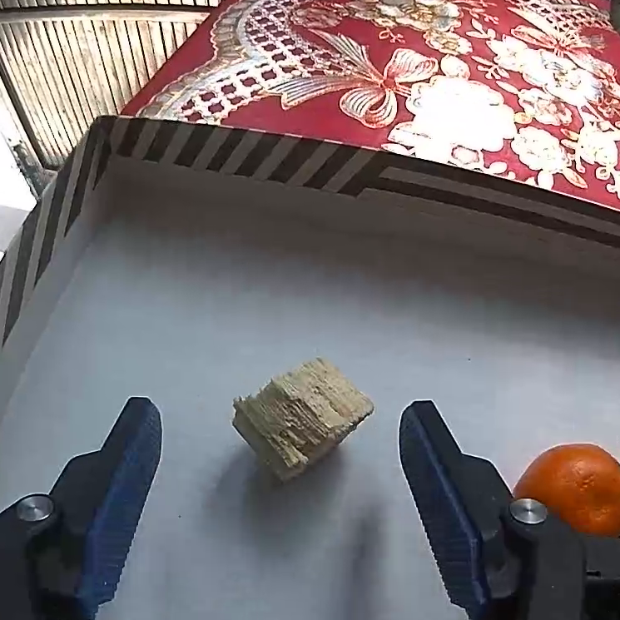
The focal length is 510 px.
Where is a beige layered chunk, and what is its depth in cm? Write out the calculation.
Pixel: (303, 416)
Endpoints: (252, 448), (346, 377)
Apparent size = sqrt((346 - 252)^2 + (448 - 377)^2) = 118 px
Actual size ≈ 2.8 cm
Depth = focal length * actual size / apparent size = 510 * 2.8 / 118 = 12.1 cm
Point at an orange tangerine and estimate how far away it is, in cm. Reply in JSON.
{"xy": [576, 490], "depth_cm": 10.2}
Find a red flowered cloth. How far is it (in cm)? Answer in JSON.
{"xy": [534, 96], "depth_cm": 22.3}
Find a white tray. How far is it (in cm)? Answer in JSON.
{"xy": [451, 329], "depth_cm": 15.6}
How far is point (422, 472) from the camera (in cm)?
10.1
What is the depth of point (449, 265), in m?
0.166
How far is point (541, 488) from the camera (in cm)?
10.6
